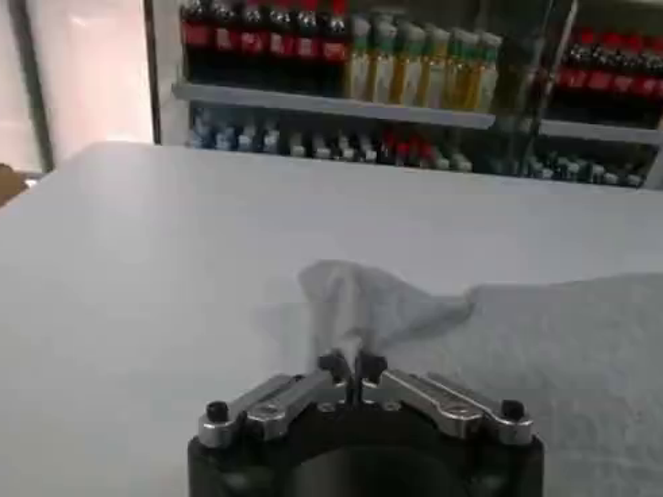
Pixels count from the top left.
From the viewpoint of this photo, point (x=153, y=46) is 40.7 in away.
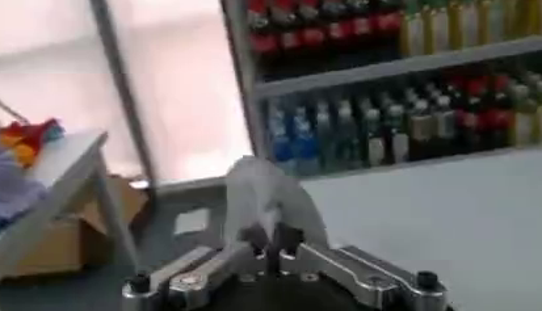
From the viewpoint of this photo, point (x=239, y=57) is 47.1 in away.
